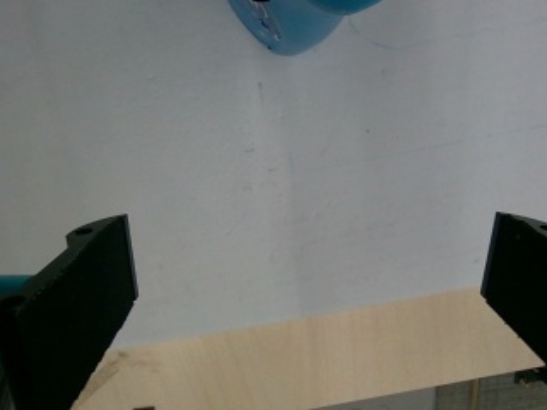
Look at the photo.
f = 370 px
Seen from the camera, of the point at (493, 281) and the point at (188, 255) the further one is the point at (188, 255).
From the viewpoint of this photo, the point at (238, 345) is 32.8 centimeters away.
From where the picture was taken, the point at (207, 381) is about 33.9 centimeters away.
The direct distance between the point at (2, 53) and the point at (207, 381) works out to 30.2 centimeters.
